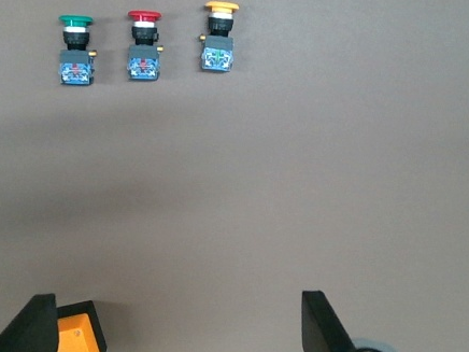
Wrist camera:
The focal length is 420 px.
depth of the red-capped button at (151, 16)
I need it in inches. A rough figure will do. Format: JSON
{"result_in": 18}
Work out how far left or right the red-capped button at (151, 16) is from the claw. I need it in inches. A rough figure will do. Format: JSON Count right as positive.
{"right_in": -2}
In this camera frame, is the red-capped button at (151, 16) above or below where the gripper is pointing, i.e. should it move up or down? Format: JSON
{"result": "up"}
